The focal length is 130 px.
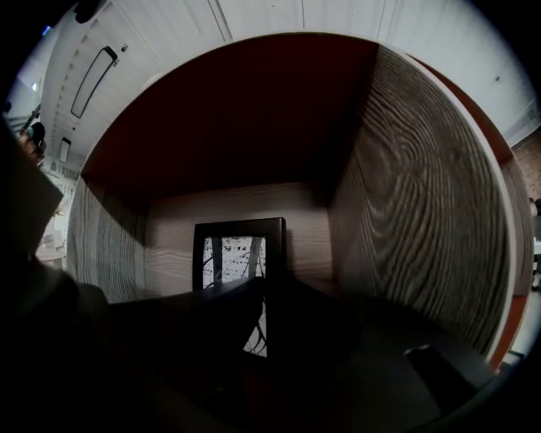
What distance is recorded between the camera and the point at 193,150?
0.084 m

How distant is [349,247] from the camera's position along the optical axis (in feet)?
0.275

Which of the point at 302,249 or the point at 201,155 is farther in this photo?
the point at 302,249

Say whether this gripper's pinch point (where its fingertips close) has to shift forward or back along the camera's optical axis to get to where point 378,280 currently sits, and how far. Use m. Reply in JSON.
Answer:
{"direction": "back", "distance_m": 0.059}

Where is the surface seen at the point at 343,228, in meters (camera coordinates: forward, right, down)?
(0.094, 0.057, 0.010)

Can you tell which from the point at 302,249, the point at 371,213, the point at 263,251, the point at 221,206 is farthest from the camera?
the point at 221,206

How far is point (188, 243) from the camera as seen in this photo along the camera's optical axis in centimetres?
15.2

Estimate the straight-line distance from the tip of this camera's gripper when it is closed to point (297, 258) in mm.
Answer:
42

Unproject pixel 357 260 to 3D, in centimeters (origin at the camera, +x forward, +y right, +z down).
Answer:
(7.0, 5.5, 2.9)

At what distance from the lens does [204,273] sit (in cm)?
12.7

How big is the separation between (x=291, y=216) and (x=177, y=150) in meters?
0.124

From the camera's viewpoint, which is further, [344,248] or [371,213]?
[344,248]

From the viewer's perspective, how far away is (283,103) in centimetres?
5.4

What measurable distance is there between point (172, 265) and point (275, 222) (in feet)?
0.545

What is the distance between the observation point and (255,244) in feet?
0.374

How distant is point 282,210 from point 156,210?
0.210 m

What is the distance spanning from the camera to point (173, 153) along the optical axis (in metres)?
0.084

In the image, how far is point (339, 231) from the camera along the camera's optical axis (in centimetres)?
10.4

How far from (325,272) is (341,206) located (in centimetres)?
7.2

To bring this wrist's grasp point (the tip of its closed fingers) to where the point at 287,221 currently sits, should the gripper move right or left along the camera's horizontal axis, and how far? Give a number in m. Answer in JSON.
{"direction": "right", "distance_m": 0.024}

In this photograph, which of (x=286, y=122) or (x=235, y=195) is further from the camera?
(x=235, y=195)

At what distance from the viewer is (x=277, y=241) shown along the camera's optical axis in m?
0.109

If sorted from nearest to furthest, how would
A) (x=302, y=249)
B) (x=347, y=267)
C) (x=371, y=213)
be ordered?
(x=371, y=213) < (x=347, y=267) < (x=302, y=249)

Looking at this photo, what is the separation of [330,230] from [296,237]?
37 mm

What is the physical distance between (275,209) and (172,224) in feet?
0.503

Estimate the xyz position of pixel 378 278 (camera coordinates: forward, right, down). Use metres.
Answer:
(0.048, 0.052, 0.031)

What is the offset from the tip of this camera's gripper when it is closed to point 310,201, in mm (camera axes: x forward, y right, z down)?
(33, 50, -69)
